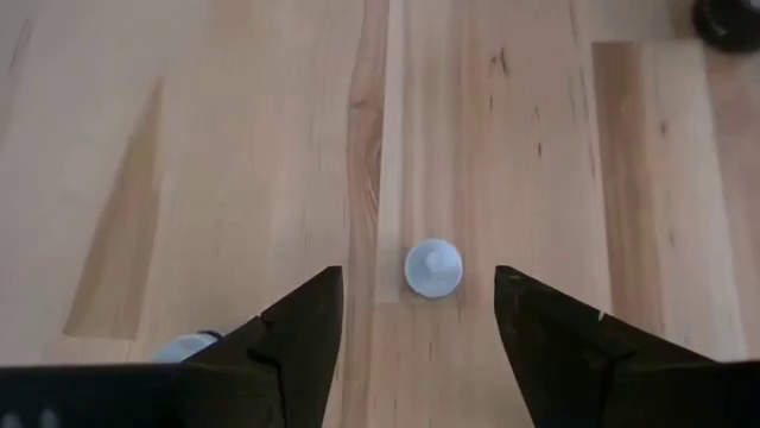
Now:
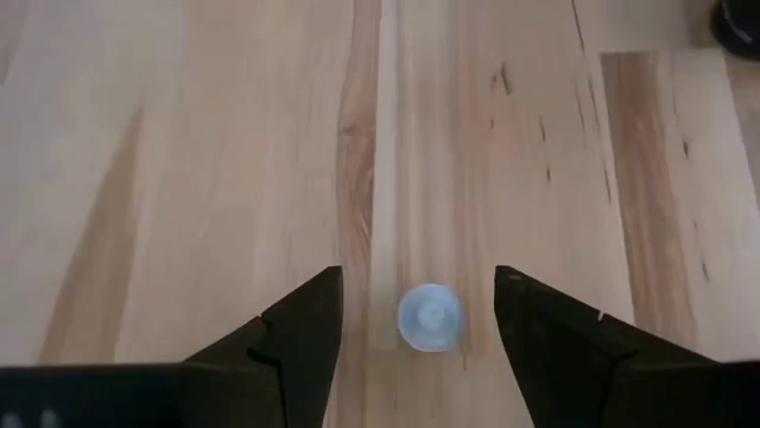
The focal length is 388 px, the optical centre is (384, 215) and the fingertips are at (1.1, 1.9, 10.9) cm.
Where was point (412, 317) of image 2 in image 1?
[419, 263]
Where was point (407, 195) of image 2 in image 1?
[412, 165]
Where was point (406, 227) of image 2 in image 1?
[410, 193]
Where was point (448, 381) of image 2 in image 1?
[444, 331]
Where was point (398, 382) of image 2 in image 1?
[400, 332]
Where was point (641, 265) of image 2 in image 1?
[618, 233]
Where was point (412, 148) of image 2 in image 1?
[417, 122]
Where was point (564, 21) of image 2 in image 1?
[560, 11]
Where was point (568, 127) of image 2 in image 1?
[559, 108]
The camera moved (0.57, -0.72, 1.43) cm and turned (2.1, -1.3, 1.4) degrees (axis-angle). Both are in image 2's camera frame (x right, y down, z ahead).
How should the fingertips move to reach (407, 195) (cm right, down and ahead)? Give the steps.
In image 1: (412, 165)
Lens distortion: small
Without the rotation = (412, 165) rotated by (-2.1, 1.3, -1.4) degrees = (420, 179)
Parallax in y = 179 − 195 = -16 px
Pixels from centre = 179 − 215 = -36 px
Depth = (focal length × move down − pixels from centre × move ahead) ÷ parallax = (388 × (-0.72) − (-36) × 1.43) ÷ (-16) = (-279.36 − (-51.48)) ÷ (-16) = -227.88 ÷ (-16) = 14.2 cm
Right of the camera = (x − centre x) × depth ÷ focal length = (407 − 384) × 14.2 ÷ 388 = 0.8 cm
Down from the camera = (y − centre y) × depth ÷ focal length = (195 − 215) × 14.2 ÷ 388 = -0.7 cm
From the fingertips = (right, down, depth) − fingertips = (0.8, -0.7, 14.2) − (1.1, 1.9, 10.9) = (-0.3, -2.6, 3.3) cm
Is that point where the fingertips would close? no
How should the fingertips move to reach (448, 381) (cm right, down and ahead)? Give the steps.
In image 1: (444, 331)
Lens distortion: small
Without the rotation = (444, 331) rotated by (-2.1, 1.3, -1.4) degrees = (457, 346)
Parallax in y = 346 − 381 = -35 px
Pixels from centre = 346 − 215 = 131 px
Depth = (focal length × move down − pixels from centre × move ahead) ÷ parallax = (388 × (-0.72) − 131 × 1.43) ÷ (-35) = (-279.36 − 187.33) ÷ (-35) = -466.69 ÷ (-35) = 13.3 cm
Right of the camera = (x − centre x) × depth ÷ focal length = (448 − 384) × 13.3 ÷ 388 = 2.2 cm
Down from the camera = (y − centre y) × depth ÷ focal length = (381 − 215) × 13.3 ÷ 388 = 5.7 cm
From the fingertips = (right, down, depth) − fingertips = (2.2, 5.7, 13.3) − (1.1, 1.9, 10.9) = (1.1, 3.8, 2.4) cm
Is that point where the fingertips would close? no
